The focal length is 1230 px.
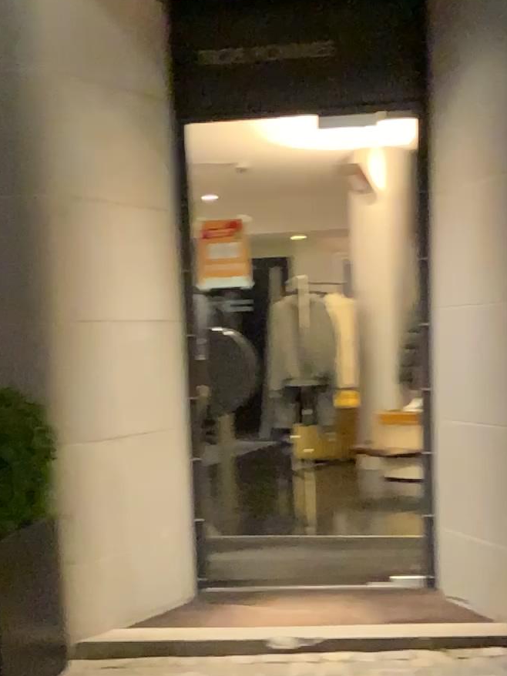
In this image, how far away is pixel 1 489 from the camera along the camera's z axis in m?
3.95

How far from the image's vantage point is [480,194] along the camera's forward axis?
183 inches

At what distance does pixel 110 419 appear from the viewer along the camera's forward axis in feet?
16.2

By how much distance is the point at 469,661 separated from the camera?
13.9ft

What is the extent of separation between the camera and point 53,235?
15.2 ft

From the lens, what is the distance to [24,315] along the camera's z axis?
4576mm

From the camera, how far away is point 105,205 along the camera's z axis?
5.04m

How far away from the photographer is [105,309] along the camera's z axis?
16.3ft
